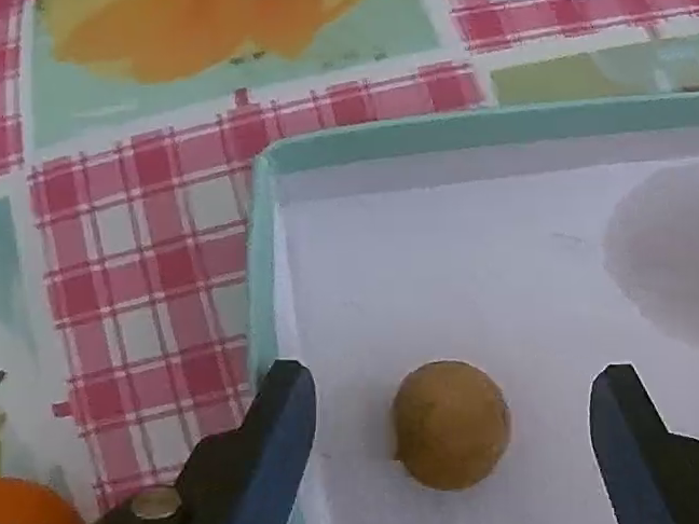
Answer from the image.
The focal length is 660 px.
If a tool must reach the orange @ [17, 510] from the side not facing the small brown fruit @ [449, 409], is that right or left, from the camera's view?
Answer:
Left.
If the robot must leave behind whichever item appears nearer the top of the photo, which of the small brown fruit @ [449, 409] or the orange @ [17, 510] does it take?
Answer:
The orange.
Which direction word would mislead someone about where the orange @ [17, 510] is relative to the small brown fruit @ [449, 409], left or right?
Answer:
Right.
